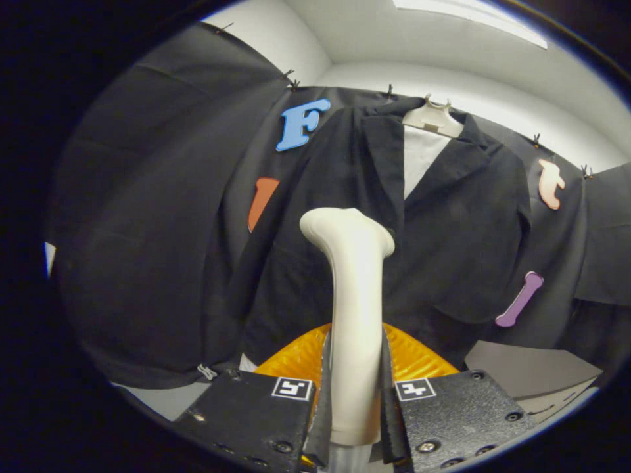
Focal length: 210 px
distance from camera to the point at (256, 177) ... 894 millimetres
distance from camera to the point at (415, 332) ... 231 millimetres
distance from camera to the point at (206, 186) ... 781 millimetres
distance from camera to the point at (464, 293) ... 223 millimetres
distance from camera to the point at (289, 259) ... 304 millimetres
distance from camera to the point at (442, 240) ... 249 millimetres
